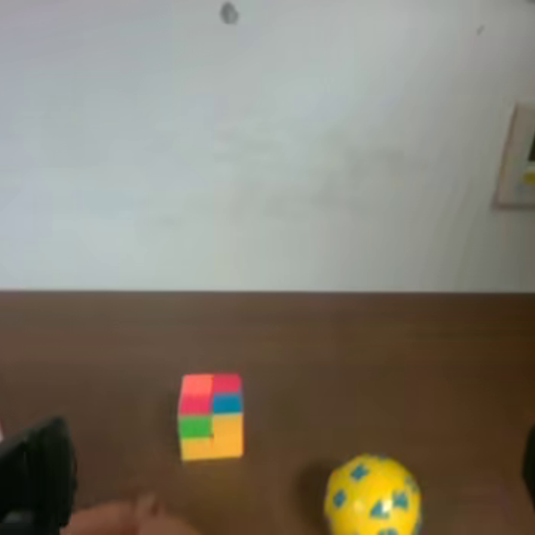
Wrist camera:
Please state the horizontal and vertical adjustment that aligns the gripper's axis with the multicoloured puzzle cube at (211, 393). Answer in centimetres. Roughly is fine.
Left: 8 centimetres; down: 19 centimetres
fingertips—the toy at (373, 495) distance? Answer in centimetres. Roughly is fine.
24 centimetres
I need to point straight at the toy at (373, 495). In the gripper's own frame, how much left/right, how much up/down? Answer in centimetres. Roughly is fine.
Right: 4 centimetres; down: 19 centimetres
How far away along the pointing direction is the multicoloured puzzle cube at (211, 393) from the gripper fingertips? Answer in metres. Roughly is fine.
0.24 metres
